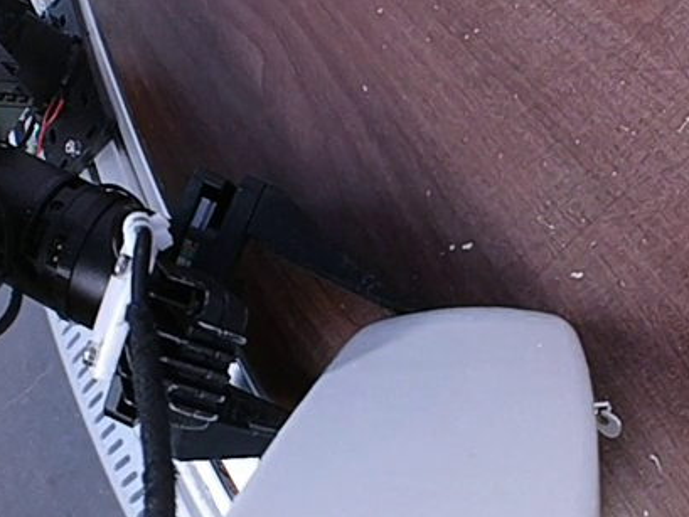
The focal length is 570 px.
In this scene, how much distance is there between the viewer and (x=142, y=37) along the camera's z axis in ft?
1.263

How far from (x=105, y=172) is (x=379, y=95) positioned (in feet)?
0.660

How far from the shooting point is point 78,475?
1.089ft

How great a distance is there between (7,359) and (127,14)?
278mm

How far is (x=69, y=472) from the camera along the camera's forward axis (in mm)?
336

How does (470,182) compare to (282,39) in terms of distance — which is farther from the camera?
(282,39)

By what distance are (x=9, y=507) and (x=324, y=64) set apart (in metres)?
0.391

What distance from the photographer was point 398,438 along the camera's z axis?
9.6cm

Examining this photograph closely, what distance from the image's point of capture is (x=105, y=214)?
0.214 m

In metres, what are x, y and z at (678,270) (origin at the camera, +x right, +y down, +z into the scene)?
(0.137, 0.005, 0.207)

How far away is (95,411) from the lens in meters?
0.332

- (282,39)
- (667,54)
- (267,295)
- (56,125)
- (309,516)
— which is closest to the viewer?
(309,516)

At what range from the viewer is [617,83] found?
0.231 metres

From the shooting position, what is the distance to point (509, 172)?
0.812ft

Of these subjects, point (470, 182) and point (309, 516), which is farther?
point (470, 182)

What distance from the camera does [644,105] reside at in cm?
22.4

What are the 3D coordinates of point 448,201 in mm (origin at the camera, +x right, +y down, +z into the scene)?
(48, -26, 258)

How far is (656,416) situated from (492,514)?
17.0 centimetres

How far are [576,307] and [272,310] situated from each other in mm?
149

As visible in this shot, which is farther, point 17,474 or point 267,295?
point 17,474

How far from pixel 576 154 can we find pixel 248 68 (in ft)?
0.652

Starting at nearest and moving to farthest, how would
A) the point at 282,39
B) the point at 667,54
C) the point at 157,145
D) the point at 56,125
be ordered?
the point at 667,54, the point at 282,39, the point at 157,145, the point at 56,125

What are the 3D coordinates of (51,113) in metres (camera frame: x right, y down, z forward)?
(-0.228, -0.108, 0.392)
